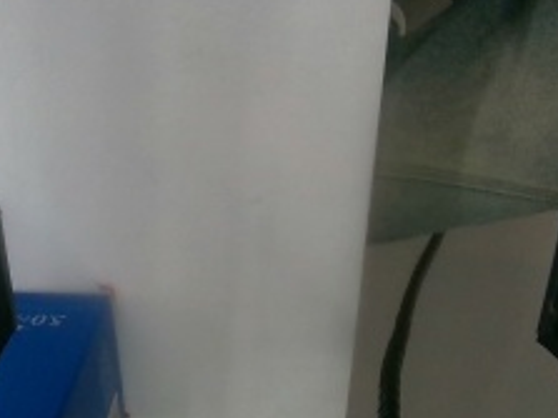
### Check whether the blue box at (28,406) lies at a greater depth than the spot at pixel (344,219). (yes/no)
No.

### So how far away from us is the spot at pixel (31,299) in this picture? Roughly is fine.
About 298 mm.

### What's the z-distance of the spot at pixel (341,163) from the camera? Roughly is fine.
About 286 mm.

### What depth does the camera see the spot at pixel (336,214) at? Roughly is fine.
About 296 mm.

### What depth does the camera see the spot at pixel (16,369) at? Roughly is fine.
About 246 mm.

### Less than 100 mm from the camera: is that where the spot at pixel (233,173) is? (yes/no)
No.

